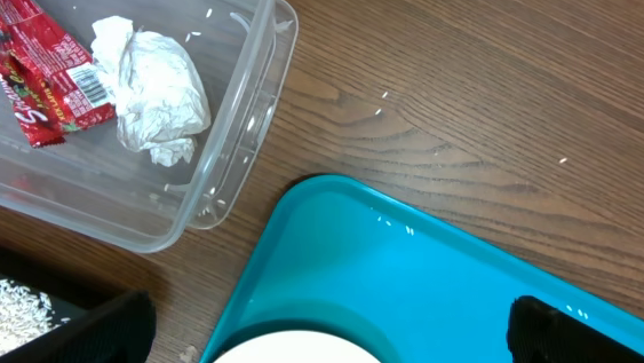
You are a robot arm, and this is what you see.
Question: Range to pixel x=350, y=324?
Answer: 30.8cm.

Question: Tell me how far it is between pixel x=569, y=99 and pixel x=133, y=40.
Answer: 34.5cm.

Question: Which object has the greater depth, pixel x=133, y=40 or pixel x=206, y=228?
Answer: Pixel x=206, y=228.

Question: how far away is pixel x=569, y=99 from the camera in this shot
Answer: 30.6cm.

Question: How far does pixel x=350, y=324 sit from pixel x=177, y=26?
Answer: 27.5cm.

